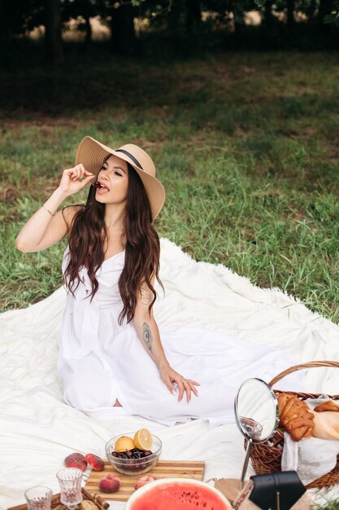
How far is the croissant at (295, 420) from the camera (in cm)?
286.1
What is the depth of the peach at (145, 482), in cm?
289.4
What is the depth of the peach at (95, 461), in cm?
316.2
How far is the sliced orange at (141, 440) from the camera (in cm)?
314.8
